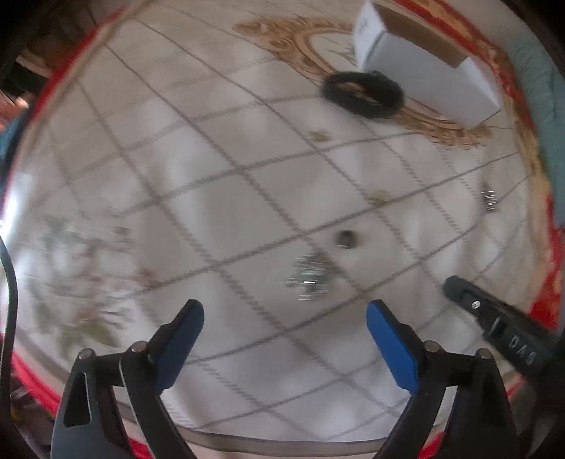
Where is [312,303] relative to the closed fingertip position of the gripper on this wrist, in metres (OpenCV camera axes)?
(0.018, 0.005, 0.003)

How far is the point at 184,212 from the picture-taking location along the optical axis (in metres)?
0.125

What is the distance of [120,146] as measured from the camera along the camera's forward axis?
0.118m

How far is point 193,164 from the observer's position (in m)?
0.129

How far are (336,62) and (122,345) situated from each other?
30.6cm

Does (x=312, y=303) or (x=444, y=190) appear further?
(x=444, y=190)

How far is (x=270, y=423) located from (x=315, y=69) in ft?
0.979

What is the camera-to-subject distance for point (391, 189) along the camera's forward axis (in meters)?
0.153

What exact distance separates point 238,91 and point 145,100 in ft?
0.267

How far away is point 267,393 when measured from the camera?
0.389 feet

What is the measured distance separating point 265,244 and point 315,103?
4.80 inches

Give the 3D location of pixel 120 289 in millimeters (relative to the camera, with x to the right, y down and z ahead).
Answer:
(-107, 32, 109)

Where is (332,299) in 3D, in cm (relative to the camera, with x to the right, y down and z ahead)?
(3.1, 3.9, 13.6)

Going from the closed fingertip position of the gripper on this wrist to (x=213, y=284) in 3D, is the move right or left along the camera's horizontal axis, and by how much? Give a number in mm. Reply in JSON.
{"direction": "left", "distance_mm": 42}

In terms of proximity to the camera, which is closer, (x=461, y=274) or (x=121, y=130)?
(x=121, y=130)

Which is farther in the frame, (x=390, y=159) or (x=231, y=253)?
(x=390, y=159)

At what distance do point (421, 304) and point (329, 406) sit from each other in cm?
10.8

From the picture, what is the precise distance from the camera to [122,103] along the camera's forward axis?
11.9 centimetres

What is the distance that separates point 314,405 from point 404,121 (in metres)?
0.257

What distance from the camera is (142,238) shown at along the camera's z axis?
11.7 centimetres

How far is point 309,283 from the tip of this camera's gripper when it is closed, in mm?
18

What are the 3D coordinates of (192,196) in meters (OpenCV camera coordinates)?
(-0.058, -0.027, 0.127)

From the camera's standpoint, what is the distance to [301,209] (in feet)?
0.458

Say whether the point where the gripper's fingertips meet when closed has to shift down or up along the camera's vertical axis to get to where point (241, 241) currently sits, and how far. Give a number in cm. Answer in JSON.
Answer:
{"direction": "up", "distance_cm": 3.4}

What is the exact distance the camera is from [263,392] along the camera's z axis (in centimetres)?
11.8
